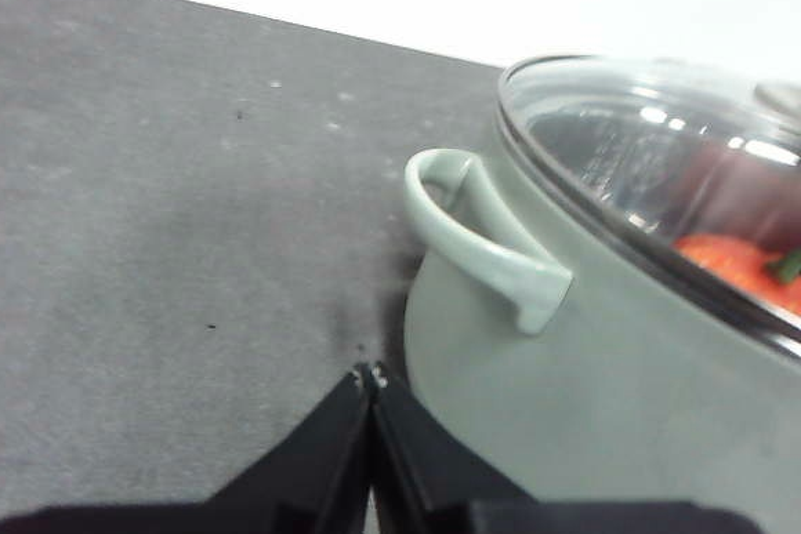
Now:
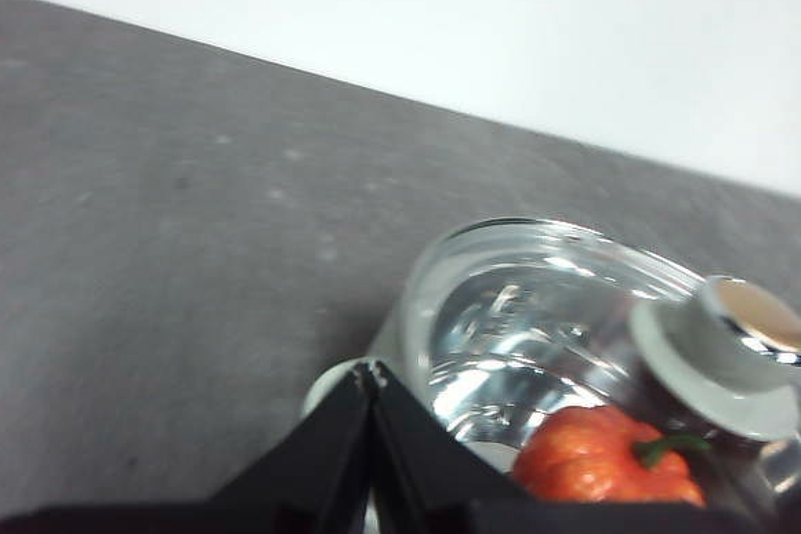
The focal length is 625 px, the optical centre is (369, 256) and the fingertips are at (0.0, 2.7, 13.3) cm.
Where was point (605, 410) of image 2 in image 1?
[725, 236]
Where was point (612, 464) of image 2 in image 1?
[743, 274]
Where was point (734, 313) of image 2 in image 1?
out of view
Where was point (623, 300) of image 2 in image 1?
[718, 154]
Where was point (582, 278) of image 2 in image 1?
[673, 131]
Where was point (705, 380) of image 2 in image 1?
out of view
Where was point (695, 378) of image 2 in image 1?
out of view
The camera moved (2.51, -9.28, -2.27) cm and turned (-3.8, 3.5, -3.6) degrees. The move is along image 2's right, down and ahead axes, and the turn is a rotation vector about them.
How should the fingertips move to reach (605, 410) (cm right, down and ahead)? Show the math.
Same point in image 1: (725, 236)
Lens distortion: small
Without the rotation = (725, 236) rotated by (3.8, -3.5, 3.6) degrees = (679, 216)
Shift in y = 216 − 410 = -194 px
Pixels from centre = 216 − 256 = -40 px
Depth = (focal length × move down − pixels from centre × move ahead) / shift = (625 × (-9.28) − (-40) × (-2.27)) / (-194) = (-5800 − 90.8) / (-194) = -5890.8 / (-194) = 30.4 cm
Right of the camera = (x − centre x) × depth / focal length = (605 − 369) × 30.4 / 625 = 11.5 cm
Down from the camera = (y − centre y) × depth / focal length = (410 − 256) × 30.4 / 625 = 7.5 cm
From the fingertips = (right, down, depth) − fingertips = (11.5, 7.5, 30.4) − (0.0, 2.7, 13.3) = (11.5, 4.8, 17.1) cm
Would the fingertips close on that exact spot? no
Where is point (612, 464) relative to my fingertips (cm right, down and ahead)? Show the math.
Same point in image 1: (743, 274)
Lens distortion: small
Without the rotation = (743, 274) rotated by (3.8, -3.5, 3.6) degrees = (692, 254)
Shift in y = 254 − 464 = -210 px
Pixels from centre = 254 − 256 = -2 px
Depth = (focal length × move down − pixels from centre × move ahead) / shift = (625 × (-9.28) − (-2) × (-2.27)) / (-210) = (-5800 − 4.54) / (-210) = -5804.54 / (-210) = 27.6 cm
Right of the camera ≈ 10.6 cm
Down from the camera ≈ 9.1 cm
From the fingertips = (right, down, depth) − fingertips = (10.6, 9.1, 27.6) − (0.0, 2.7, 13.3) = (10.6, 6.4, 14.3) cm
Would the fingertips close on that exact spot? no
